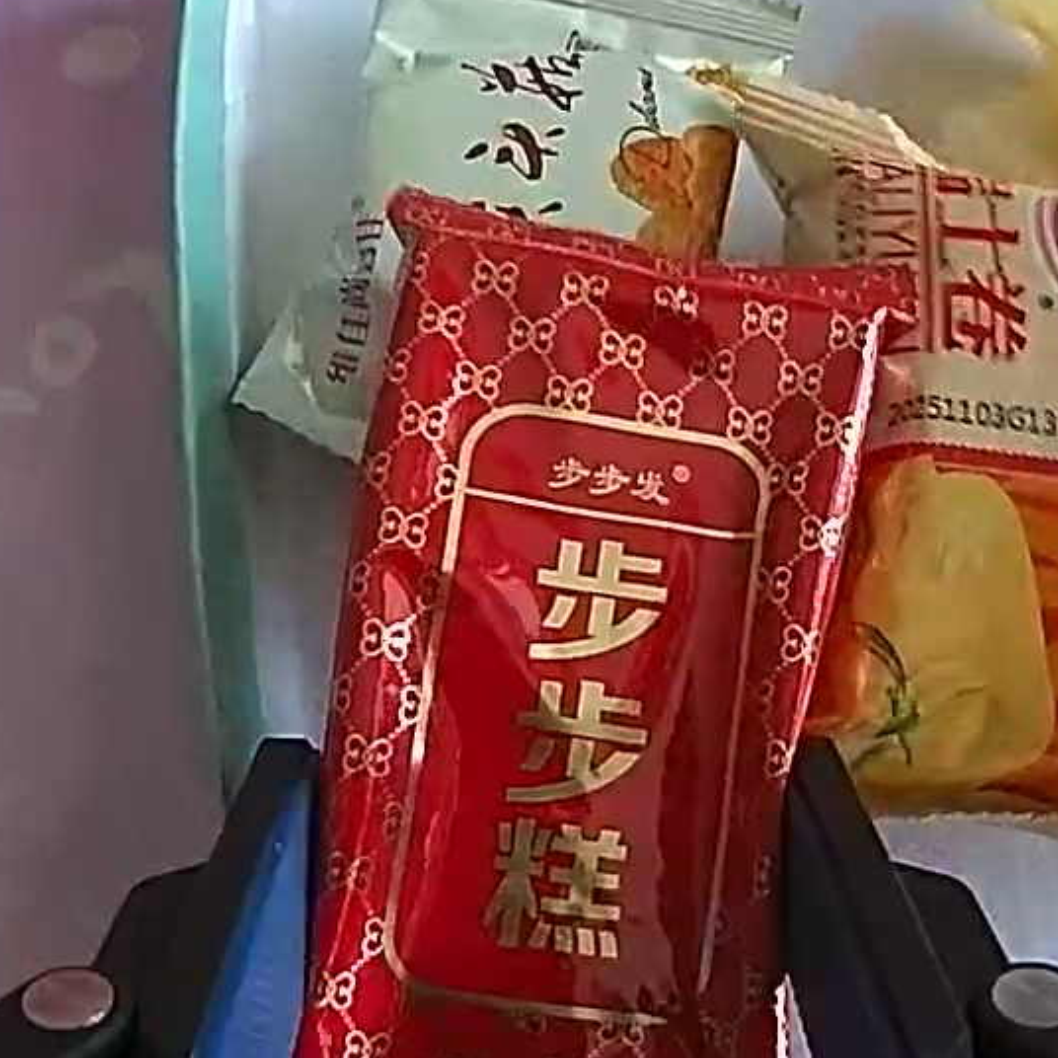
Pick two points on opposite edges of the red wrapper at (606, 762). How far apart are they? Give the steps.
Actual size ≈ 4.3 cm
Endpoints: (331, 721), (780, 789)
Size in the image = √((780 − 331)² + (789 − 721)²) = 454 px
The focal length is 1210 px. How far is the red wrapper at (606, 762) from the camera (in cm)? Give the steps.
Depth = focal length × actual size ÷ size in the image = 1210 × 4.3 ÷ 454 = 11.5 cm
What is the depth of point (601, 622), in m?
0.117
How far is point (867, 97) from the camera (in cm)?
19.3
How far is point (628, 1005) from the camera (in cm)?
10.4
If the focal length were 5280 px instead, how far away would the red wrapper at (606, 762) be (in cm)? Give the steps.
Depth = focal length × actual size ÷ size in the image = 5280 × 4.3 ÷ 454 = 50.0 cm
